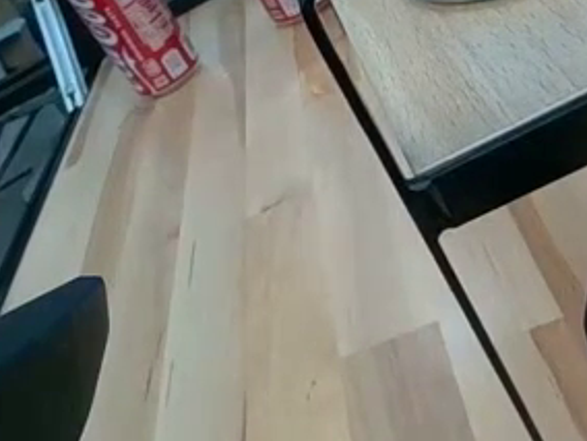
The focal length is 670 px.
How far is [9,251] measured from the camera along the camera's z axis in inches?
18.98

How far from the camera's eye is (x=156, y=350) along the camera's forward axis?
0.326 metres

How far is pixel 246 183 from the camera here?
393 millimetres

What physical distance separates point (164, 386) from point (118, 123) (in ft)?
0.983

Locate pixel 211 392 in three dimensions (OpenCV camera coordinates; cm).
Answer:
(-3.5, 7.3, 29.0)

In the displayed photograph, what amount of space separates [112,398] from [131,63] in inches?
12.62

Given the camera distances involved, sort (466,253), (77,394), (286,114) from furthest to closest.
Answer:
(286,114) > (466,253) > (77,394)

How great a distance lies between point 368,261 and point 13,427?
233mm

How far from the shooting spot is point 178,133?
18.89 inches

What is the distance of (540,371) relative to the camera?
227 mm

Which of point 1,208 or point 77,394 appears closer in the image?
point 77,394

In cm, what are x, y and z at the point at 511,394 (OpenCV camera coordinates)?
(7.3, 5.8, 22.5)

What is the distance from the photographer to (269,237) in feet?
1.138

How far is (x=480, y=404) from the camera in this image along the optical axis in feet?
0.751

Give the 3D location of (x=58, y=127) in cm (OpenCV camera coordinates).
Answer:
(-21.4, -8.5, 61.5)

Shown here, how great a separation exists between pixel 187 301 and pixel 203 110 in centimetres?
19.2

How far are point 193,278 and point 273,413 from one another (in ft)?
0.349

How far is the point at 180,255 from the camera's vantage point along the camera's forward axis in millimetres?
371

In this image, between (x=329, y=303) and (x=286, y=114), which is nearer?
(x=329, y=303)

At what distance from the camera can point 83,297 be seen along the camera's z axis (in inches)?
3.85

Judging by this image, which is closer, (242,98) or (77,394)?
(77,394)

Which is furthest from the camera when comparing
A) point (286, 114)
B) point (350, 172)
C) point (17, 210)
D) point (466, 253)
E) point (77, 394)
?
point (17, 210)

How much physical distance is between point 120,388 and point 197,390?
4.6 centimetres
